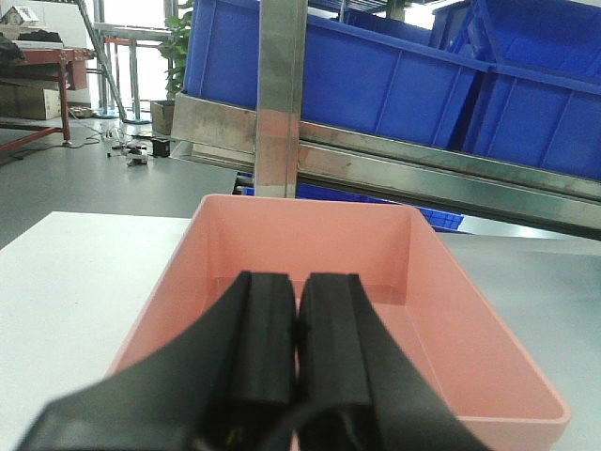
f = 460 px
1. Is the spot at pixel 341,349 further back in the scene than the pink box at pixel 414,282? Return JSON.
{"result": false}
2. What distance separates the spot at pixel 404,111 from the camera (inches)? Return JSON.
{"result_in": 28.8}
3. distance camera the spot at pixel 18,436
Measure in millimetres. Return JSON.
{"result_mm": 355}
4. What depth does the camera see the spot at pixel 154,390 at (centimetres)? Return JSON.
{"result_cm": 6.5}
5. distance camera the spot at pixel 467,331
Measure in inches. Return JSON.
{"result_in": 14.1}
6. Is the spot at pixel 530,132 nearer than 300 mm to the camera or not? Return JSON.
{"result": false}
